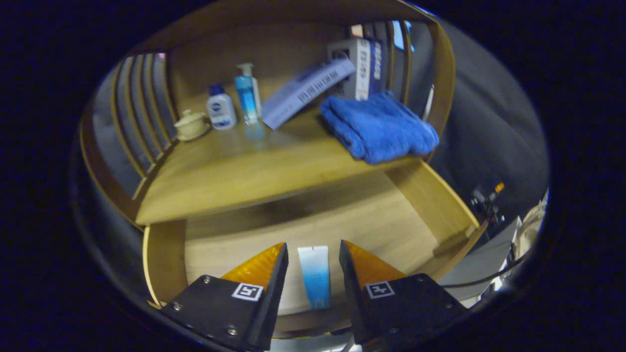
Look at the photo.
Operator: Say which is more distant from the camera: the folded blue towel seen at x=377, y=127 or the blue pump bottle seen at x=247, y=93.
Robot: The blue pump bottle is further away.
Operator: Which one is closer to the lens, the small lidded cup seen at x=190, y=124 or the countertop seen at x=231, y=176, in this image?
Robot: The countertop is closer to the camera.
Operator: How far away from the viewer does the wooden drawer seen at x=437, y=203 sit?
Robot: About 22.8 centimeters.
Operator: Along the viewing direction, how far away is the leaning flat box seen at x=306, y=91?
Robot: It's 28.6 centimeters away.
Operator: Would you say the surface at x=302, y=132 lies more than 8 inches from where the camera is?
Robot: yes
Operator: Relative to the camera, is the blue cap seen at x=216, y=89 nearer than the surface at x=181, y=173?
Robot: no
